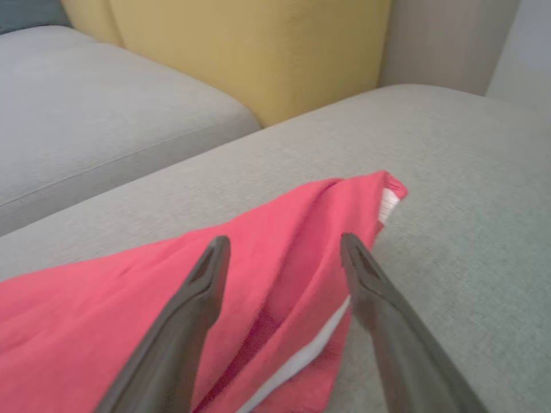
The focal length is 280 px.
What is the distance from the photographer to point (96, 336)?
0.360ft

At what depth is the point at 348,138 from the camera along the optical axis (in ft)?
1.173

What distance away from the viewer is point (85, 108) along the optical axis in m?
0.531

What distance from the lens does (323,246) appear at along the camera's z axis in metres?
0.140

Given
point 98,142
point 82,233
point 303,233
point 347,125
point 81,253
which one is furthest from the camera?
point 98,142

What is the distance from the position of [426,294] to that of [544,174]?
0.238 m

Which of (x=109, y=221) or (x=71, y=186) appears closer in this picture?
(x=109, y=221)

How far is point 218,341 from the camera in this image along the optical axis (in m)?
0.111

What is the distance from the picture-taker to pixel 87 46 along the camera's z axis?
1.125m

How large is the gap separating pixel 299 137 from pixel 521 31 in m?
0.710

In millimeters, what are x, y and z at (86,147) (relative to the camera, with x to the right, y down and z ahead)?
(-299, -94, 450)

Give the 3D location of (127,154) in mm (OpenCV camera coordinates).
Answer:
(-238, -85, 460)

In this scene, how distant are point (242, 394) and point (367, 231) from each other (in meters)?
0.097

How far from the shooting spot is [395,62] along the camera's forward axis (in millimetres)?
665

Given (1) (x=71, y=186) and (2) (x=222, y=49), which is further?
(2) (x=222, y=49)

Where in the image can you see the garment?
(88, 322)

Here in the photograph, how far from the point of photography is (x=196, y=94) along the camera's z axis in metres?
0.594

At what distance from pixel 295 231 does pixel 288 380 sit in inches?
2.86
